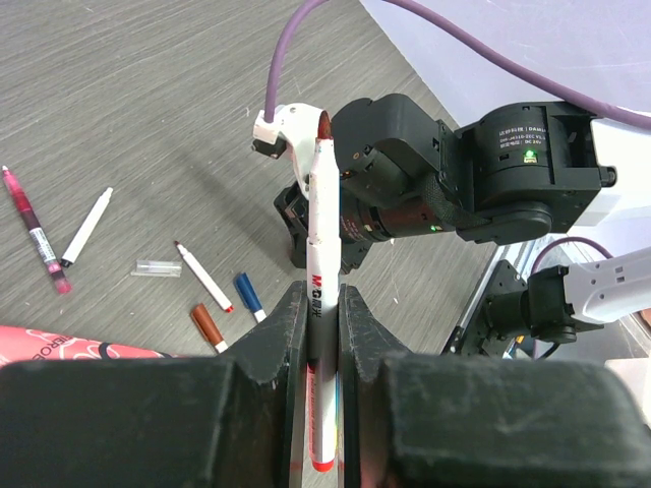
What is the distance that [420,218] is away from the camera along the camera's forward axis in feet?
0.948

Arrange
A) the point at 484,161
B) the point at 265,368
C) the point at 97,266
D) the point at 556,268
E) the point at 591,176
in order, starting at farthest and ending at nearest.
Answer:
the point at 556,268
the point at 97,266
the point at 484,161
the point at 591,176
the point at 265,368

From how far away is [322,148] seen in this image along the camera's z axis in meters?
0.109

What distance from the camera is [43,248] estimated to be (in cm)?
33.0

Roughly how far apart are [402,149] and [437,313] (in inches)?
14.21

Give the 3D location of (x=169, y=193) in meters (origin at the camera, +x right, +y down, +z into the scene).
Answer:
(-0.159, -0.053, 0.405)

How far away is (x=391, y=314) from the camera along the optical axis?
50.5cm

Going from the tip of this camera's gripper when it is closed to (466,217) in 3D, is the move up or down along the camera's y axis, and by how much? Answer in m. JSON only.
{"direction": "up", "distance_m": 0.036}

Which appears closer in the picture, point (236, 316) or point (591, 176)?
point (591, 176)

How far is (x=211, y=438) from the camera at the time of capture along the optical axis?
3.7 cm

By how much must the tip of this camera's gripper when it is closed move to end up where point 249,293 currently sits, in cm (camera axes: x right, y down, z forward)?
(-7.6, 3.2, 25.8)

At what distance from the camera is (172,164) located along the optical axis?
416 mm

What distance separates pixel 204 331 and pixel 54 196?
18.1 cm

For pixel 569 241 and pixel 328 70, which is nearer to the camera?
pixel 328 70

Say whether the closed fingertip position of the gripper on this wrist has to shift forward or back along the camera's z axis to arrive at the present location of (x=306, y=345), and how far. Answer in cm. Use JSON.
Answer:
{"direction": "back", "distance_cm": 2.5}

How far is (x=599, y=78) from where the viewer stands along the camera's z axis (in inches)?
23.15

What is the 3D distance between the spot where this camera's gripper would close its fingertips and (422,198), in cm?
15.5

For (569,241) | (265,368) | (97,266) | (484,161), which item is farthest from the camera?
(569,241)

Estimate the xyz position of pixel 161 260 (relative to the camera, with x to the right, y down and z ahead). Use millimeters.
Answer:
(-159, 15, 383)

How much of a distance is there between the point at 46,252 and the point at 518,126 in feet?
1.220

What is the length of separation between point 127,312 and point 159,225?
0.292 ft

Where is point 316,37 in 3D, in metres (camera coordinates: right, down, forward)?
(-0.013, -0.305, 0.579)

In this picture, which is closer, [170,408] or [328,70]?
[170,408]

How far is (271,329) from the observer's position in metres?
0.097

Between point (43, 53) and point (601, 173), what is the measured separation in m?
0.481

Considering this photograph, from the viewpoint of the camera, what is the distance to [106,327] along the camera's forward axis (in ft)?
1.128

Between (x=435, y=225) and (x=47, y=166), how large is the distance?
0.342m
